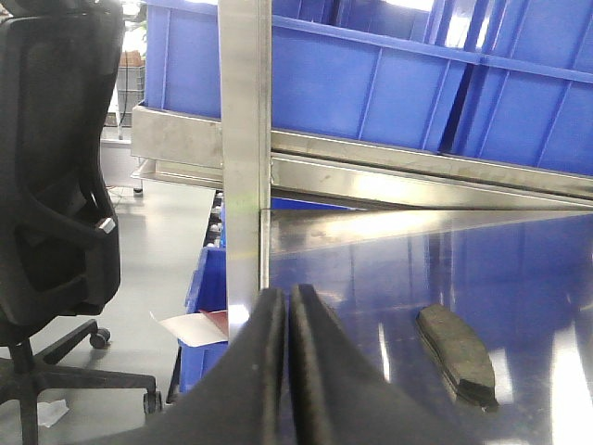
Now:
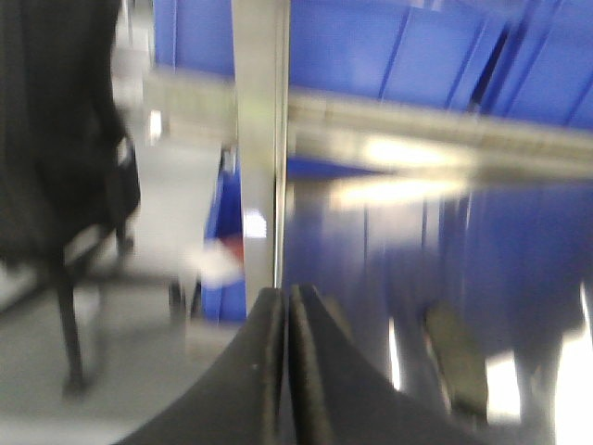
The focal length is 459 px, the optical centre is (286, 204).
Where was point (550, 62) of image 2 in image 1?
[511, 104]
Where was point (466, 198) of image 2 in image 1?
[449, 223]
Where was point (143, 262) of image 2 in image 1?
[117, 360]
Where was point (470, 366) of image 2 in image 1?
[472, 354]
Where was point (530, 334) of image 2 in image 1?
[531, 329]
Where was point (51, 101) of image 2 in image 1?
[36, 167]
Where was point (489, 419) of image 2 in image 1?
[500, 405]
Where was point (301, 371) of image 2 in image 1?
on the gripper
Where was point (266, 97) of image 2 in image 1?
[248, 132]
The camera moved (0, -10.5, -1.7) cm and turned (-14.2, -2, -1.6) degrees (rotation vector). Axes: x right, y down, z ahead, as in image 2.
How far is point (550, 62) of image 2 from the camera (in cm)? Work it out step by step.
In image 1: (511, 104)
Lens distortion: small
With the camera's turn undone = (511, 104) rotated by (14.2, 2, 1.6) degrees = (558, -20)
Disparity in y = -20 - 62 = -82 px
Pixels from centre = -20 - 204 = -224 px
Depth = (focal length · move down - pixels from centre · move ahead) / disparity = (459 · (-10.5) - (-224) · (-1.7)) / (-82) = (-4819.5 - 380.8) / (-82) = -5200.3 / (-82) = 63.4 cm
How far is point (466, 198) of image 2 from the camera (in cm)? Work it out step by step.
In image 1: (449, 223)
Lens distortion: small
With the camera's turn undone = (449, 223) rotated by (14.2, 2, 1.6) degrees = (472, 112)
Disparity in y = 112 - 198 = -86 px
Pixels from centre = 112 - 204 = -92 px
Depth = (focal length · move down - pixels from centre · move ahead) / disparity = (459 · (-10.5) - (-92) · (-1.7)) / (-86) = (-4819.5 - 156.4) / (-86) = -4975.9 / (-86) = 57.9 cm
